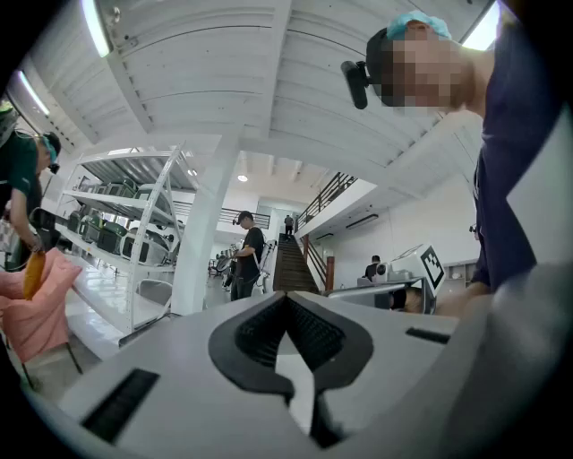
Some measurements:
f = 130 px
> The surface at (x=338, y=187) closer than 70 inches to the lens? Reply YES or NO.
NO
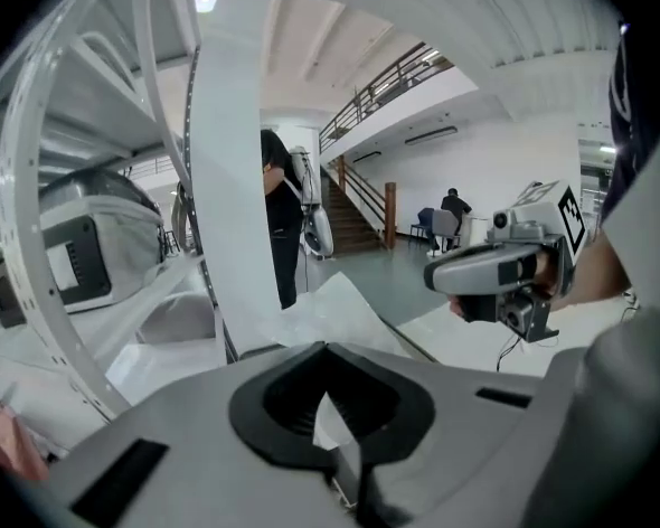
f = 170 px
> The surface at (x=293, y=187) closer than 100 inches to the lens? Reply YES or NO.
YES
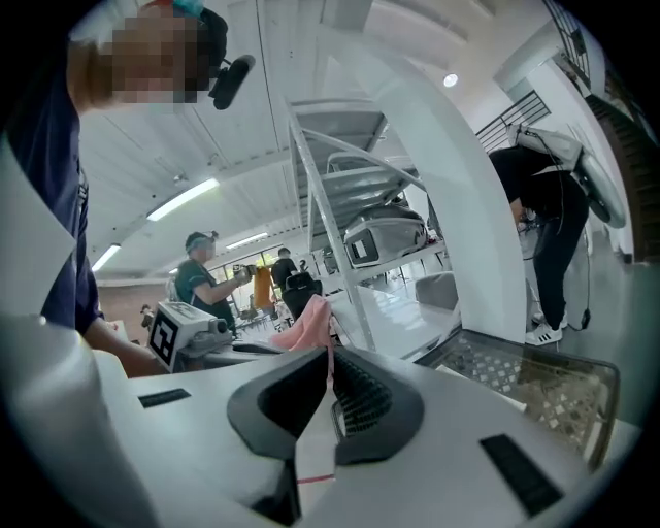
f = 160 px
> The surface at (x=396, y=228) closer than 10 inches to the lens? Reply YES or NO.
NO
